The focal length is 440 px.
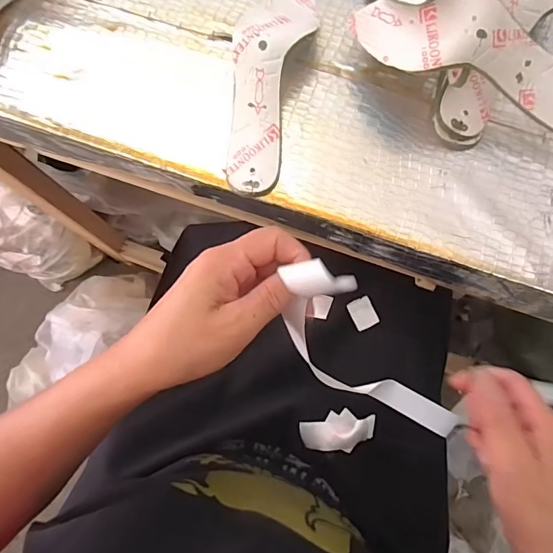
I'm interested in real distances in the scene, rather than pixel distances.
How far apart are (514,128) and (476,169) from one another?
5.5cm

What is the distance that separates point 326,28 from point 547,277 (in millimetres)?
309

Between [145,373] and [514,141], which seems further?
[514,141]

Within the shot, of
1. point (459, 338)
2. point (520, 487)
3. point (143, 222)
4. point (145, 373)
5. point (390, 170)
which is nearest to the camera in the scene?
point (145, 373)

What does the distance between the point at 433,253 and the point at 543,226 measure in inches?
3.92

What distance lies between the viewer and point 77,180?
84.1 cm

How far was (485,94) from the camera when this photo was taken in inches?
14.87

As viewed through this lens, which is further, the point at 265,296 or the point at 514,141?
the point at 514,141

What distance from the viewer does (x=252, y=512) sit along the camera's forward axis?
329mm

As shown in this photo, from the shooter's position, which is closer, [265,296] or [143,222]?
[265,296]

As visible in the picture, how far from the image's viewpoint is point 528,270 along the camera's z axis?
0.360m

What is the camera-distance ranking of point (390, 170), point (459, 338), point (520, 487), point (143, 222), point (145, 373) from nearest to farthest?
1. point (145, 373)
2. point (520, 487)
3. point (390, 170)
4. point (143, 222)
5. point (459, 338)

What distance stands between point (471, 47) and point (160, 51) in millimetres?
283

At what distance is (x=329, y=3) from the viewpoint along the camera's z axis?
0.423 meters

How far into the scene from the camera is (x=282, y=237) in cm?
28.4

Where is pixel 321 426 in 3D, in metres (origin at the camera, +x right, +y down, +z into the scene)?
(0.045, 0.142, 0.432)

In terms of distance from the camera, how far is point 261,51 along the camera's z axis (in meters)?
0.371

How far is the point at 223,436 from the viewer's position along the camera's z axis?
1.450 ft

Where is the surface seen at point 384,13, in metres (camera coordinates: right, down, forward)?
(0.092, -0.225, 0.356)

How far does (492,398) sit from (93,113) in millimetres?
408

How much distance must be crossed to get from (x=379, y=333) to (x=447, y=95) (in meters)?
0.249

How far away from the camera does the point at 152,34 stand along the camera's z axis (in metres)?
0.420

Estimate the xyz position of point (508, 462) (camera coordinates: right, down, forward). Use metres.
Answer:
(0.154, 0.121, 0.294)
